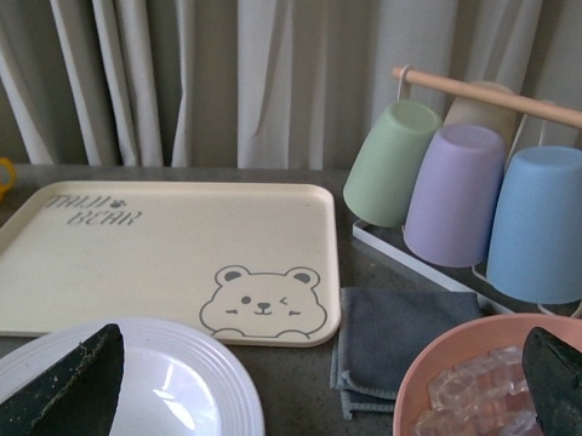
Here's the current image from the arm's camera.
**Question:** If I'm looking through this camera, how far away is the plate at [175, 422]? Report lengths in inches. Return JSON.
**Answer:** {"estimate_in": 13.2}

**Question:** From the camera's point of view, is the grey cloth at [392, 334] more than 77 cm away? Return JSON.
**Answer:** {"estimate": false}

